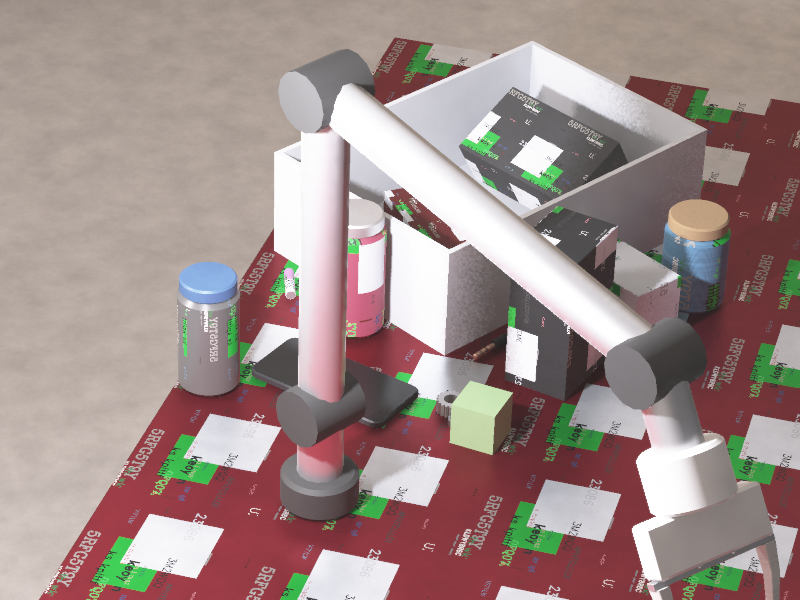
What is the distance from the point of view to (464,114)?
10.307 ft

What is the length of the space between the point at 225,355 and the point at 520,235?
53.2 cm

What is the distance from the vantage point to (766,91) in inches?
197.29

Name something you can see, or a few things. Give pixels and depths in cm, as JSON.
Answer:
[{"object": "plug", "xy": [491, 346], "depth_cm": 287.0}]

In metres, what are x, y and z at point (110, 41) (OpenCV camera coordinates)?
(-0.516, -0.461, 5.095)

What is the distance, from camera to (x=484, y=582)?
256.7 cm

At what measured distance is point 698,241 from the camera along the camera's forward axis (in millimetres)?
2895

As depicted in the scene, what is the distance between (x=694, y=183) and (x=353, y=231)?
434 millimetres

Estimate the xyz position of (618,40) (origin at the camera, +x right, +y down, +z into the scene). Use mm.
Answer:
(394, -468, 5155)

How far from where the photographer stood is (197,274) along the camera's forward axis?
2750mm

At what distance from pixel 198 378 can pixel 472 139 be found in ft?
1.53

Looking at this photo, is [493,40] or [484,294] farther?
[493,40]

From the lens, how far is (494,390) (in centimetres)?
274.1

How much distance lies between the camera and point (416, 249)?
2839 millimetres

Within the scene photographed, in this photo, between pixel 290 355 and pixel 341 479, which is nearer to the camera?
pixel 341 479

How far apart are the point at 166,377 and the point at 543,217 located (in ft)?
4.72

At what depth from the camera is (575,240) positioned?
2760 millimetres
